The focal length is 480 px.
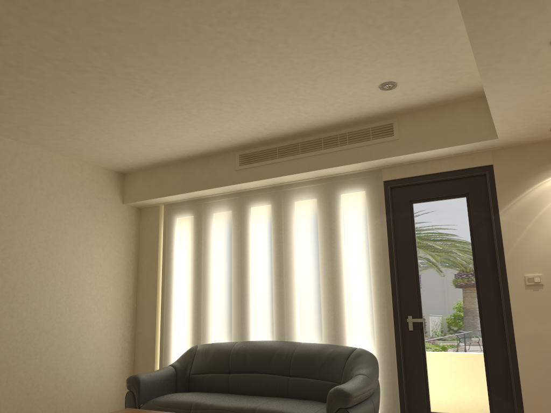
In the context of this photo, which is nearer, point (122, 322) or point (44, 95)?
point (44, 95)

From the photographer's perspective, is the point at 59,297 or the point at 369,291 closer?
the point at 369,291

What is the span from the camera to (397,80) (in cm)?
382

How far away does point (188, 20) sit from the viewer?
9.78 feet

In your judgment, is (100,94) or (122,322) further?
(122,322)

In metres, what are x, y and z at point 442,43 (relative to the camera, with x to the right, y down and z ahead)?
(1.16, -1.13, 3.30)

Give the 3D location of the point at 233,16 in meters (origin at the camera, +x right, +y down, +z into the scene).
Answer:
(-0.26, -1.18, 2.95)

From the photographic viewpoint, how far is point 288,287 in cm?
507

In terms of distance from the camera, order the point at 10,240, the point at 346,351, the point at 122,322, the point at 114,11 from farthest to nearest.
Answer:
the point at 122,322
the point at 10,240
the point at 346,351
the point at 114,11

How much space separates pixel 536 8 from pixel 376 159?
2335 mm

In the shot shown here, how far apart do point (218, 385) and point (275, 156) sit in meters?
2.49

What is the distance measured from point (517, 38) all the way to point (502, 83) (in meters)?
0.54

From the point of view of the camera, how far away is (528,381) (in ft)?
12.7

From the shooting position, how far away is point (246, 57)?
342 cm

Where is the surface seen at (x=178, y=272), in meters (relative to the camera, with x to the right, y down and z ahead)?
(-1.18, 0.81, 5.83)

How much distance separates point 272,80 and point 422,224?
2016 mm

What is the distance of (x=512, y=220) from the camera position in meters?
4.15

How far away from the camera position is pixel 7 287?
15.3 ft

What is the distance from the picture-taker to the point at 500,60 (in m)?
2.75

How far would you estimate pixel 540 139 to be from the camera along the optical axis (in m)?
4.07

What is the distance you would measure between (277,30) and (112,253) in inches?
151

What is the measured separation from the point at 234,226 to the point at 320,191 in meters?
1.14

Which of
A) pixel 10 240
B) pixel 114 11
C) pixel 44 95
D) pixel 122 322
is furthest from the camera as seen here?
pixel 122 322
